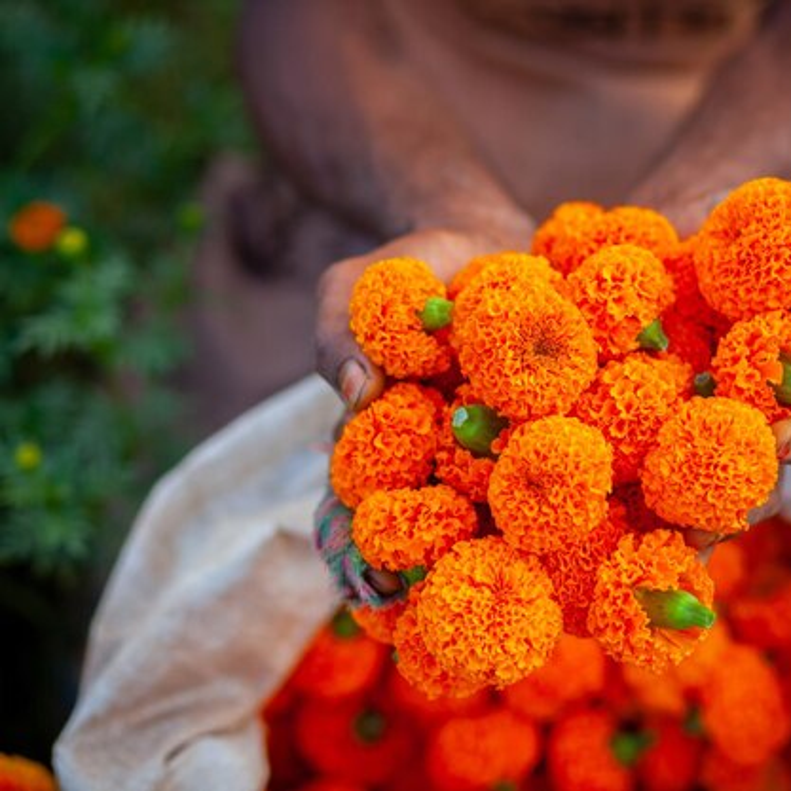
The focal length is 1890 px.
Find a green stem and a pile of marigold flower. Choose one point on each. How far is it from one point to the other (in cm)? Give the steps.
Green stem: pixel (674, 609), depth ≈ 75.2 cm
Pile of marigold flower: pixel (581, 429), depth ≈ 75.0 cm
Gap in the image plane ≈ 8.1 cm
Depth gap = 75.2 - 75.0 = 0.2 cm
Total distance = sqrt(gap in the image plane^2 + depth gap^2) = sqrt(8.1^2 + 0.2^2) = 8.1 cm
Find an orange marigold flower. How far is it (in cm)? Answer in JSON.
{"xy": [769, 355], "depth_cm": 77.0}
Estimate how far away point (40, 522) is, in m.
1.127
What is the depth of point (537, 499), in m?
0.741
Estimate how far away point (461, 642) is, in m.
0.734
